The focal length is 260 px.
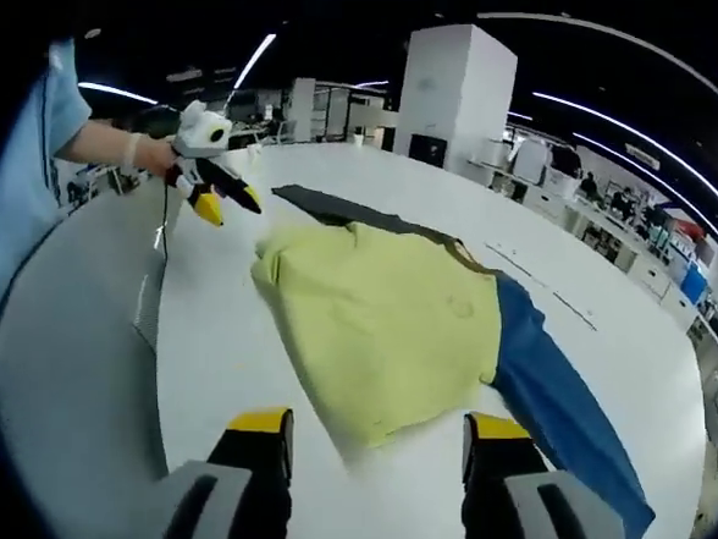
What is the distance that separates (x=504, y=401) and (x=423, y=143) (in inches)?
110.33

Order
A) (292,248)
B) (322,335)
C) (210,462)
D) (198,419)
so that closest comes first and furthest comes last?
(210,462)
(198,419)
(322,335)
(292,248)

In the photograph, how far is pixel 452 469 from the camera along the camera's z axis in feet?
0.445

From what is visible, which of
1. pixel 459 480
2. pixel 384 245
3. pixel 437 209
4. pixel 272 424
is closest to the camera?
pixel 272 424

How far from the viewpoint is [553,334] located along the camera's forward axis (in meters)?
0.268

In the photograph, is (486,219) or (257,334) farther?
(486,219)

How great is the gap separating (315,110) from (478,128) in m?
4.216

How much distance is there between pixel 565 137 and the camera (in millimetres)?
3613

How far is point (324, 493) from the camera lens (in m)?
0.120

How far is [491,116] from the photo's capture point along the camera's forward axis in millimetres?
2458

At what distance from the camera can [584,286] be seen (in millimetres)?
391

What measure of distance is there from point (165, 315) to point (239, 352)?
123 millimetres

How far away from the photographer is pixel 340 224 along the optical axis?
46.4 centimetres

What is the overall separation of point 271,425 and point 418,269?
0.288 m

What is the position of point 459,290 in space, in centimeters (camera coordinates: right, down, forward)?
(12.8, 2.5, 31.0)

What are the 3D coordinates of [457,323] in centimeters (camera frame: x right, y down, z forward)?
(10.6, 5.7, 25.8)

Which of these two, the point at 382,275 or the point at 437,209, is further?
the point at 437,209

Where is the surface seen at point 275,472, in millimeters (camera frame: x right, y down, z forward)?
(-26, 60, 57)

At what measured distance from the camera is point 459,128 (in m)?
2.352

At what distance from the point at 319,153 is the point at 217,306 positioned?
112.5 centimetres

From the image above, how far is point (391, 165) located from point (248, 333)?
3.294 ft

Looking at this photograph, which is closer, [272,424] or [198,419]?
[272,424]

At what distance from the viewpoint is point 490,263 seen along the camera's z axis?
406 mm
